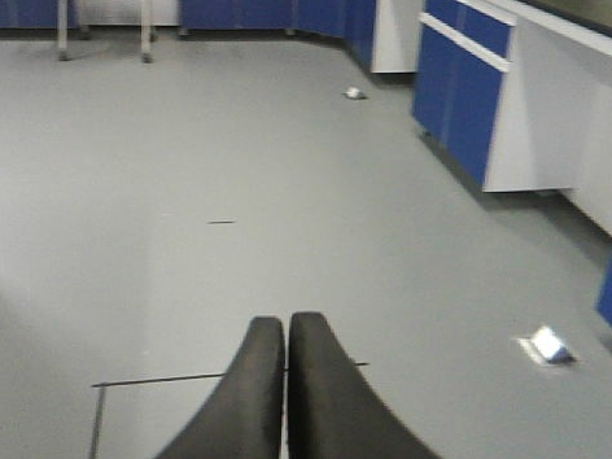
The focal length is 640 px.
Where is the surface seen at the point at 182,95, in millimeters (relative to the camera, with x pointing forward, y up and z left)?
(3248, 693, 638)

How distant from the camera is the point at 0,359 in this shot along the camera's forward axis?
4.944 ft

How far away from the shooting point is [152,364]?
4.976ft

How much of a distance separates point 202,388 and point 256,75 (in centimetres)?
247.7

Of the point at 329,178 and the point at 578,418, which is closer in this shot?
the point at 578,418

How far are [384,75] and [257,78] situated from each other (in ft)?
2.430

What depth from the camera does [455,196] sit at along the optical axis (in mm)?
2371

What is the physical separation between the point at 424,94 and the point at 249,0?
6.454 feet

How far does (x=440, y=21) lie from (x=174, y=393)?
5.832 feet

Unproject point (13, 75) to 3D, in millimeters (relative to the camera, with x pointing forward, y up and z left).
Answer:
(3384, 830, 1578)

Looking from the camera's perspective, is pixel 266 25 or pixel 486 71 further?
pixel 266 25

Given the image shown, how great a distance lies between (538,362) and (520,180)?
0.845m

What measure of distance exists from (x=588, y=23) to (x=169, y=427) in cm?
137.3

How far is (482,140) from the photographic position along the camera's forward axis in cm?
224.7

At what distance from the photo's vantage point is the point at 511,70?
2032 millimetres

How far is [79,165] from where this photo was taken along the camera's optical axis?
8.073 feet

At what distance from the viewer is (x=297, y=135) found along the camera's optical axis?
2.824 metres

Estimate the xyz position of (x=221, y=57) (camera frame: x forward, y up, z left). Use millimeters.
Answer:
(3916, 1070, 527)

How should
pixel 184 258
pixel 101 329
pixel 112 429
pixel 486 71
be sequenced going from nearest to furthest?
1. pixel 112 429
2. pixel 101 329
3. pixel 184 258
4. pixel 486 71

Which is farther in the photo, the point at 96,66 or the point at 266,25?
the point at 266,25

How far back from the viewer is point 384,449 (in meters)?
0.075

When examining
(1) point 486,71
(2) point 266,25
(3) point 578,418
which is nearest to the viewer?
(3) point 578,418

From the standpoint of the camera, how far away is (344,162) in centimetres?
259.0
